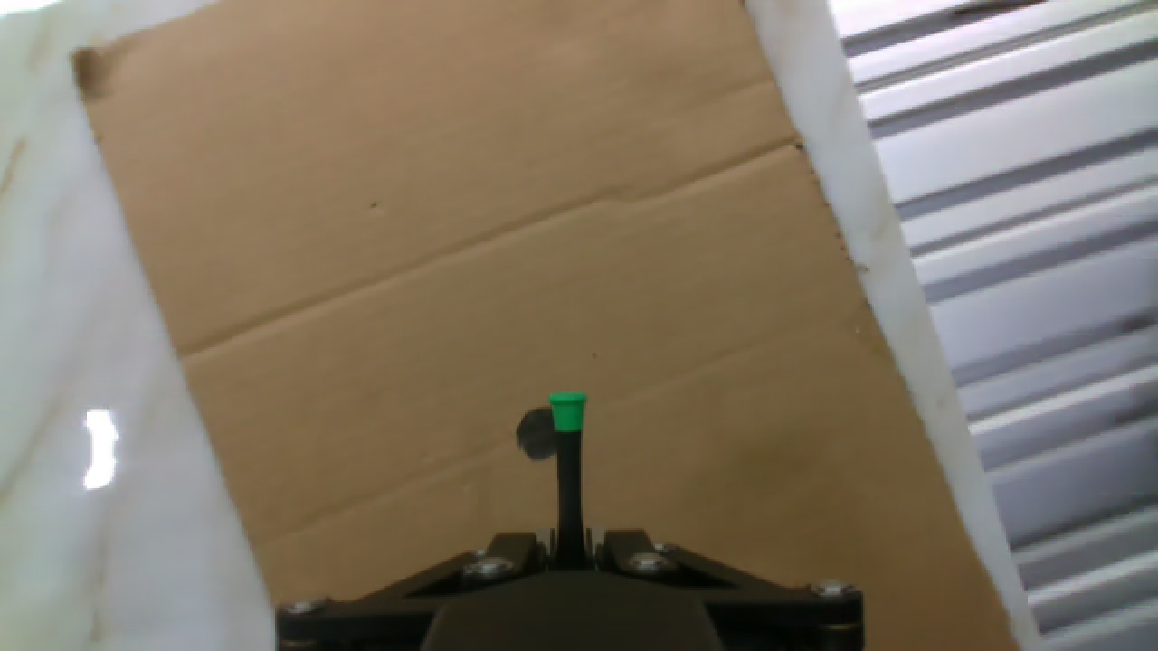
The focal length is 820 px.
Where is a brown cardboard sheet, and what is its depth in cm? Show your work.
Location: (476, 210)
Edge pixels: (226, 475), (841, 239)
Size in the image = √((841 − 226)² + (475 − 239)²) = 659 px
Real size ≈ 28.6 cm
Depth = focal length × real size / size in the image = 820 × 28.6 / 659 = 35.6 cm
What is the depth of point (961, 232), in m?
0.370
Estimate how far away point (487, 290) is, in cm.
35.7
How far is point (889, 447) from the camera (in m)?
0.358
